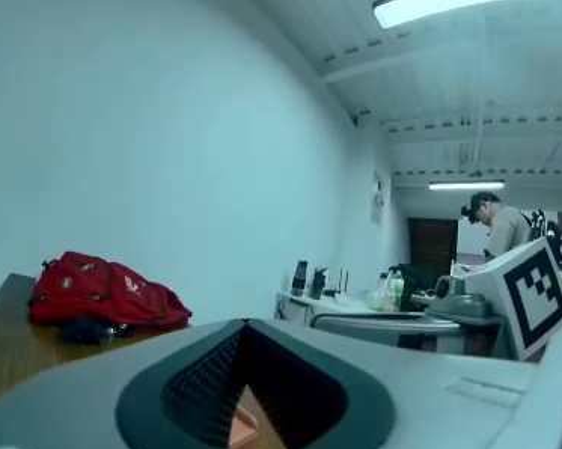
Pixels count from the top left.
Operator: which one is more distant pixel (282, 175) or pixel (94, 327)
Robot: I think pixel (282, 175).
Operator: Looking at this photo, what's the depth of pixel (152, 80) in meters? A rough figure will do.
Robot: Somewhere near 0.8 metres.
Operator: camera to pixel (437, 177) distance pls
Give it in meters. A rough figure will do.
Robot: It's about 3.8 metres away.
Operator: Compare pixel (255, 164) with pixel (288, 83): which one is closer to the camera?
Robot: Going with pixel (255, 164).
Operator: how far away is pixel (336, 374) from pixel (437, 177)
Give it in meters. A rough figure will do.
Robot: Roughly 4.8 metres.
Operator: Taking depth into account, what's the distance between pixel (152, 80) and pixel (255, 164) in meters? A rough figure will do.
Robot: I'd say 0.7 metres.
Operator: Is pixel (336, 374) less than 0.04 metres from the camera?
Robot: no
